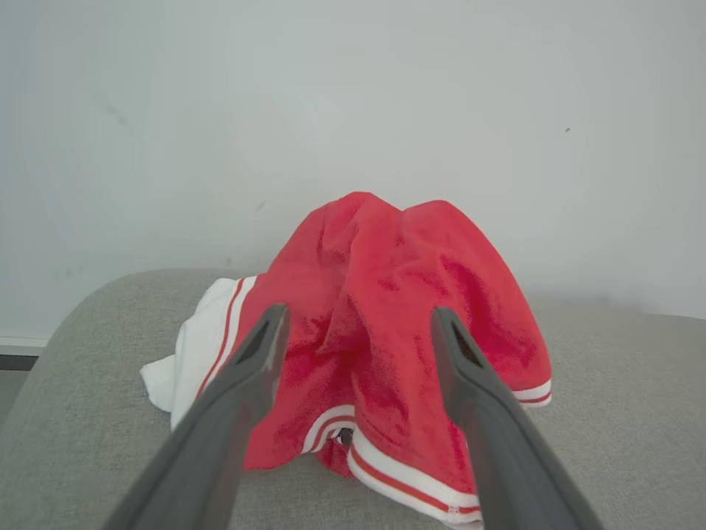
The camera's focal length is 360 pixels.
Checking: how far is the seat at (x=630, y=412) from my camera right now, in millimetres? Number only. 286
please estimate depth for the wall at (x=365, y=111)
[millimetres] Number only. 395
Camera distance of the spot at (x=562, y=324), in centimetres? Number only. 38.1
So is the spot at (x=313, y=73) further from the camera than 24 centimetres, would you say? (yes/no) yes
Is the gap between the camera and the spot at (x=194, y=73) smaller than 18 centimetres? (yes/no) no
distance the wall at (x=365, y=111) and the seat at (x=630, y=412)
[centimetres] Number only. 38.9
